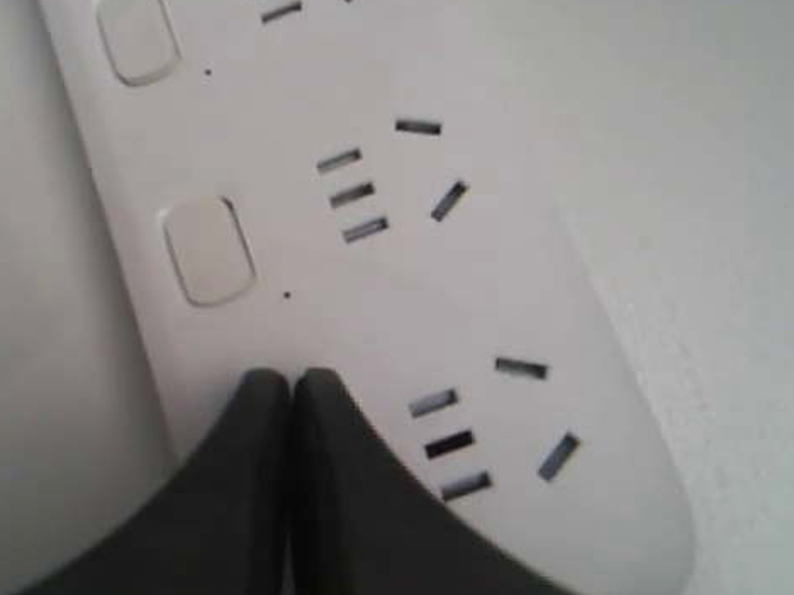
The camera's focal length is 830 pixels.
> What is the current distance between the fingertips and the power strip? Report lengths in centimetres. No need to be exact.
My estimate: 5 cm.
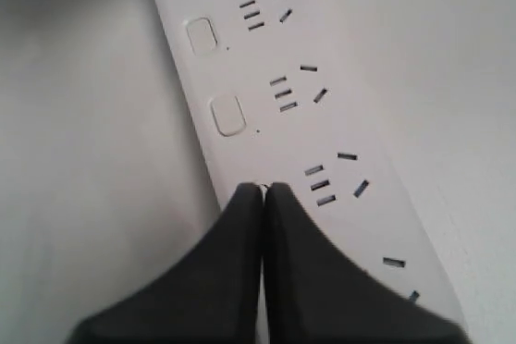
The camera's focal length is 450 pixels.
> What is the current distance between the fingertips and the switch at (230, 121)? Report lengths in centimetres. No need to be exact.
My estimate: 8 cm.
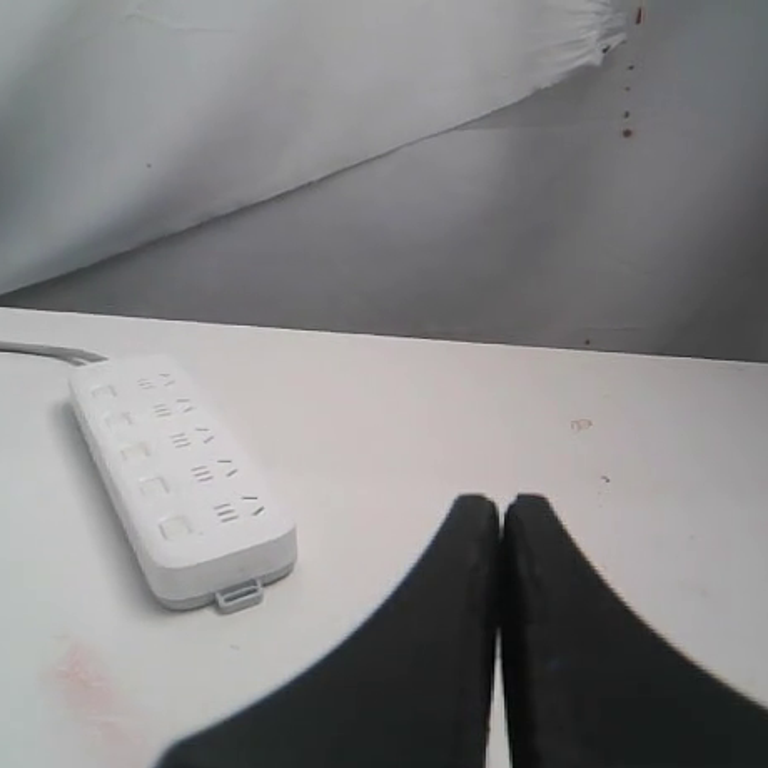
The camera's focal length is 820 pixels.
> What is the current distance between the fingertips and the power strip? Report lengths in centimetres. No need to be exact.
My estimate: 32 cm.
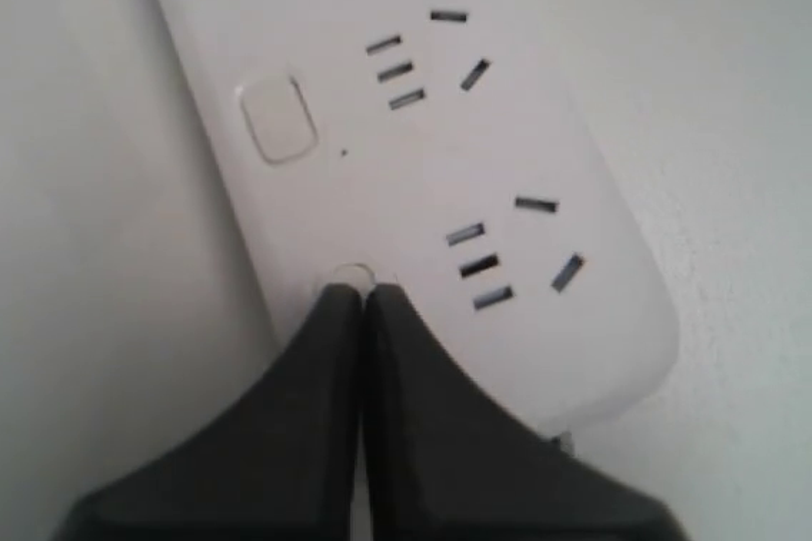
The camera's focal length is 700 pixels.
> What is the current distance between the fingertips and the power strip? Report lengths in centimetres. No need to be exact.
My estimate: 5 cm.
